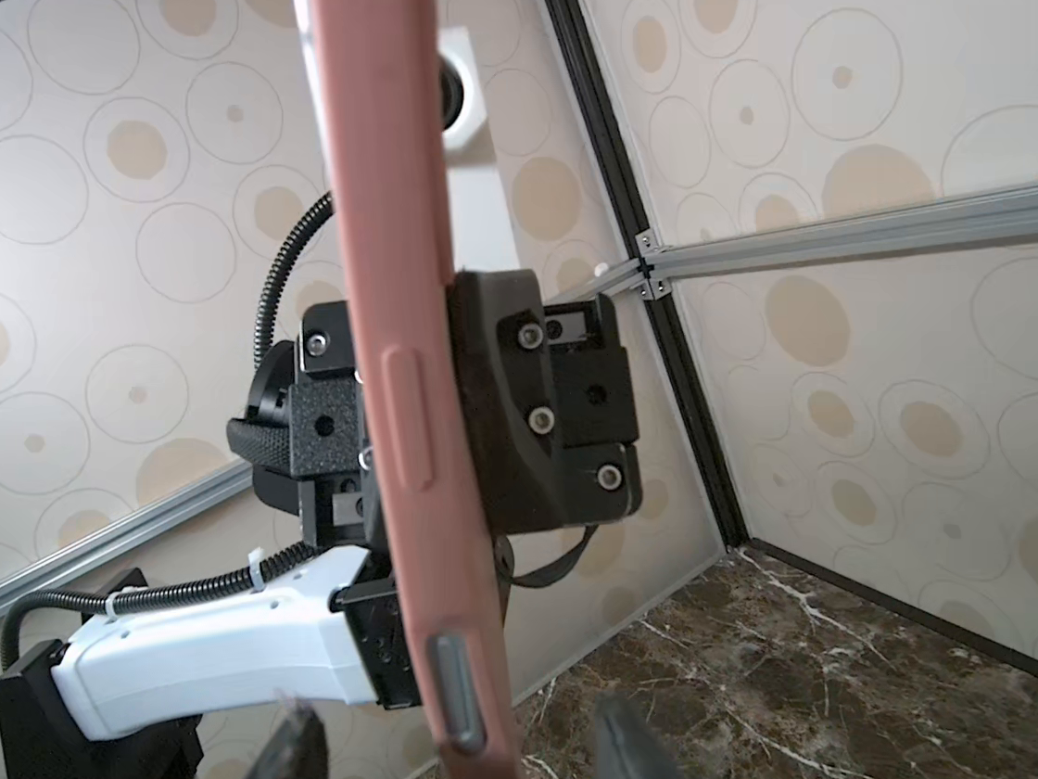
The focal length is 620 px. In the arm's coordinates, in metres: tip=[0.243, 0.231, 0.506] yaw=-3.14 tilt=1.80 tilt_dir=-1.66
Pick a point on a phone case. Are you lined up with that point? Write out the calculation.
Phone case: at (399, 310)
Going straight down, the gripper lands at: (463, 736)
Gap right in the image ≈ 0.015 m (as if seen from straight overhead; perspective puts the point's pixel left of the landing spot)
Gap up in the image ≈ -0.010 m (as if seen from straight overhead; perspective puts the point's pixel above the landing spot)
Image right, in the arm's axes = (cos(yaw), sin(yaw)) = (cos(-3.14), sin(-3.14)) = (-1.000, -0.002)
Image up, in the arm's axes = (-sin(yaw), cos(yaw)) = (0.002, -1.000)
Move = gap right · image right + gap up · image up = 0.015 · (-1.000, -0.002) + (-0.010) · (0.002, -1.000) = (-0.015, 0.010) m
New position = tip + move = (0.243, 0.231) + (-0.015, 0.010) = (0.228, 0.241) m
Length of the move = √((-0.015)² + 0.010²) = 0.018 m
Lined up (within 0.02 m)? 0.018 < 0.02, so yes
